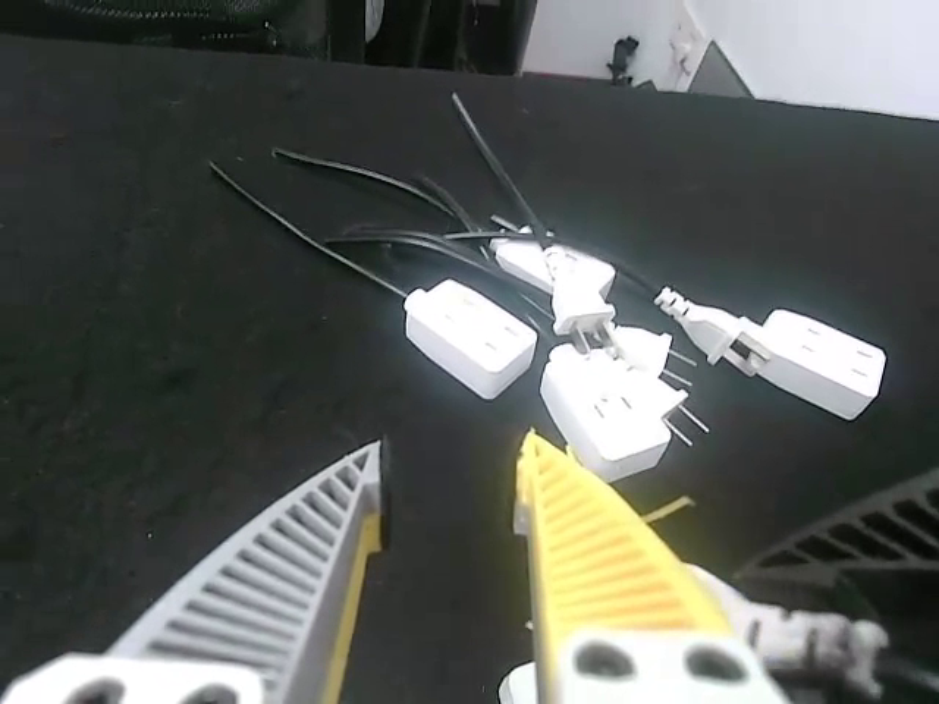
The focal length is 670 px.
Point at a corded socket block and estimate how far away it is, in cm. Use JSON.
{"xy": [618, 439], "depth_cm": 24.1}
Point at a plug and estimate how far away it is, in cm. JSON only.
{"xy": [467, 336], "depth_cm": 26.3}
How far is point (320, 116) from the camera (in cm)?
37.7
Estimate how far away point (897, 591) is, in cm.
9.1
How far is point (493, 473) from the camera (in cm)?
24.6
